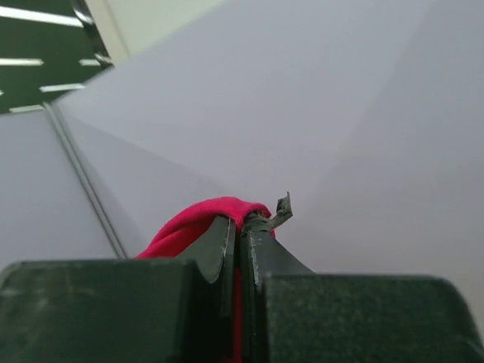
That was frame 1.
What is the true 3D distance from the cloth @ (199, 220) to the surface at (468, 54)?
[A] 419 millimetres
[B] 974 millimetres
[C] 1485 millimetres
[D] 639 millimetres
D
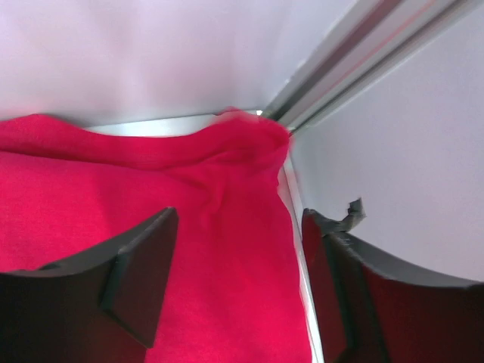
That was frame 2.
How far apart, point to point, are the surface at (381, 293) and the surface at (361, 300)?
13 millimetres
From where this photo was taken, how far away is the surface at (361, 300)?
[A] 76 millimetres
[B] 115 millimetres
A
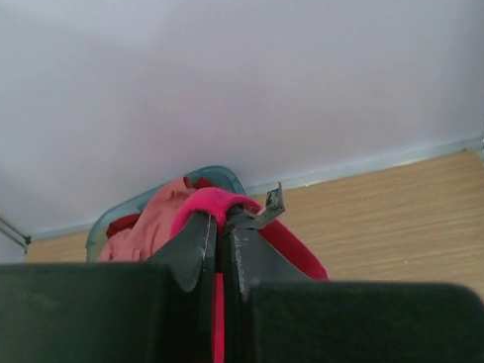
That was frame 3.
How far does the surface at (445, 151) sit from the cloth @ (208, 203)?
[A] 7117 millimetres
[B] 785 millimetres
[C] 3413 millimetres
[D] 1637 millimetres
B
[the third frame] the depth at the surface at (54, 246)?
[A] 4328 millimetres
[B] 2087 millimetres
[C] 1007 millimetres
C
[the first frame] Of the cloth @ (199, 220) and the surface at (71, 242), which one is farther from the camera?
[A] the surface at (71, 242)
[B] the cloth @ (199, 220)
A
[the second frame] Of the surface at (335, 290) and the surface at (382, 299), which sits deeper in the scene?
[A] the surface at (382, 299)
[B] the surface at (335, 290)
B
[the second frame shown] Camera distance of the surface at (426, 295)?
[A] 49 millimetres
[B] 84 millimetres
A
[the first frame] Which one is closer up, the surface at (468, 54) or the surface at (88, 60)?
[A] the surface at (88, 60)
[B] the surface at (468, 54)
B
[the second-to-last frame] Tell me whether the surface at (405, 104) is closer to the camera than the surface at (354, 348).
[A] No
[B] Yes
A
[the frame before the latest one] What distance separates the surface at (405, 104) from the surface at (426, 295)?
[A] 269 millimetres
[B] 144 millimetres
B
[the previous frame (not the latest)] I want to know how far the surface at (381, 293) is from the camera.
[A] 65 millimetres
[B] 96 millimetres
A
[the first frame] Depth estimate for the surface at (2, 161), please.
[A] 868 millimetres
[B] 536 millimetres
A
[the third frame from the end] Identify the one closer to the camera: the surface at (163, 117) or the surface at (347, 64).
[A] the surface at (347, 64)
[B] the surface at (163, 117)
A
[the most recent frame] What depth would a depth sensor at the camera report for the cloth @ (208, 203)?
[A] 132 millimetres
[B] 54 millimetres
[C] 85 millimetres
A
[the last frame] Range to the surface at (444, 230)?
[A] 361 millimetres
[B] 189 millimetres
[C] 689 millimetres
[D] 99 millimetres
C
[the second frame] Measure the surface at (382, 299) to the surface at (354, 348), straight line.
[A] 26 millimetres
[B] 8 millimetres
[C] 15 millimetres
A
